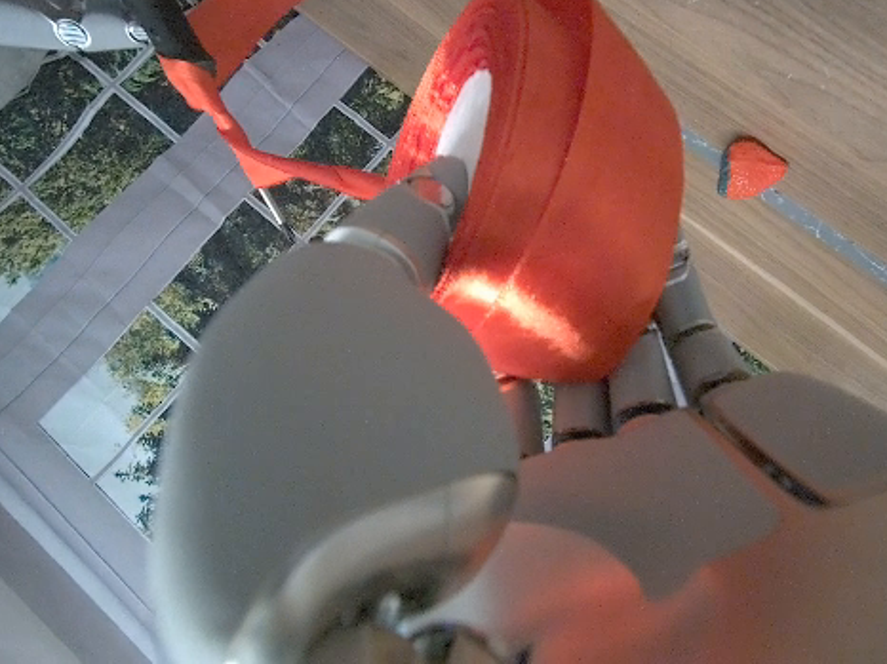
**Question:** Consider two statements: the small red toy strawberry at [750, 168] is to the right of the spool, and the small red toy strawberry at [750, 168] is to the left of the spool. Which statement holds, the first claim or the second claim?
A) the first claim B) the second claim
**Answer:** A

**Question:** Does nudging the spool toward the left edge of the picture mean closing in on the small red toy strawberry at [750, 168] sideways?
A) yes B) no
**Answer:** B

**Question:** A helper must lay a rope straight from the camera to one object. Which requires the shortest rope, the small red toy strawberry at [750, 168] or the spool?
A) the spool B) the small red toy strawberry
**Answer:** A

